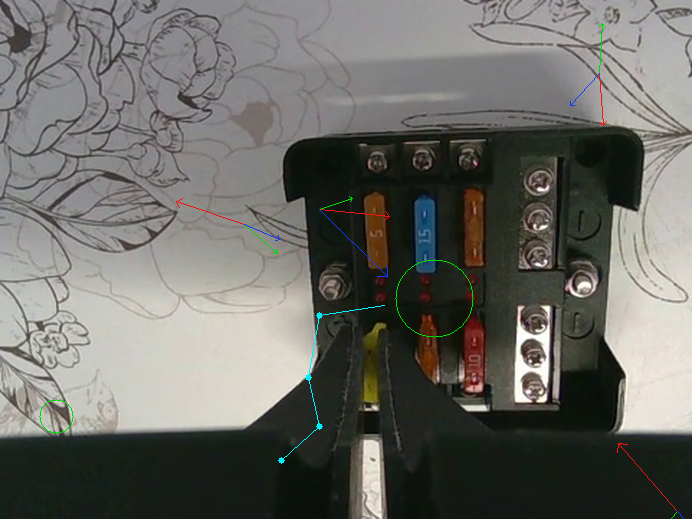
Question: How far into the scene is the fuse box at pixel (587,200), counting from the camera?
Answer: Approx. 148 mm

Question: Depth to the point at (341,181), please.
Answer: Approx. 155 mm

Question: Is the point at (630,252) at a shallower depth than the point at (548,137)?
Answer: No

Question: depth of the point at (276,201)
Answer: Approx. 181 mm

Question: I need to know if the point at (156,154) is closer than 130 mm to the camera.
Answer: No

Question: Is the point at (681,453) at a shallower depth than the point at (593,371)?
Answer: Yes

